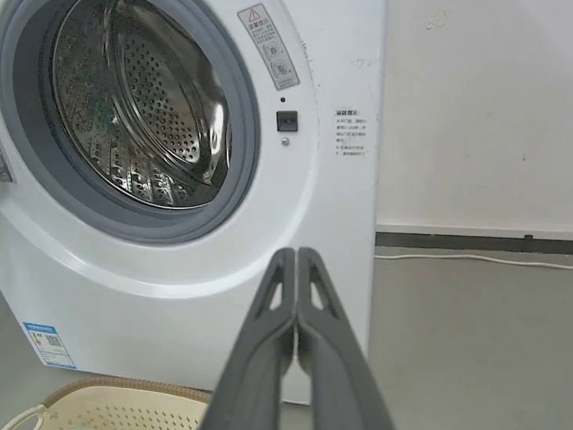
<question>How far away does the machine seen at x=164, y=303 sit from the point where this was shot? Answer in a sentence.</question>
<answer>The camera sees the machine seen at x=164, y=303 at a depth of 0.551 m.</answer>
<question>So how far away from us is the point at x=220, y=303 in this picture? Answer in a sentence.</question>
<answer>Measured from the camera, the point at x=220, y=303 is 0.527 m away.</answer>
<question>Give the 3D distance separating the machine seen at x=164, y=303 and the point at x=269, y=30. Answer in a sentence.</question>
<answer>The Euclidean distance from the machine seen at x=164, y=303 to the point at x=269, y=30 measures 0.390 m.</answer>
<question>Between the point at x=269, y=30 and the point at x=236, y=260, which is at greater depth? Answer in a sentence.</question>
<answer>Ranking the point at x=269, y=30 and the point at x=236, y=260 by depth, the farther comes out as the point at x=236, y=260.</answer>
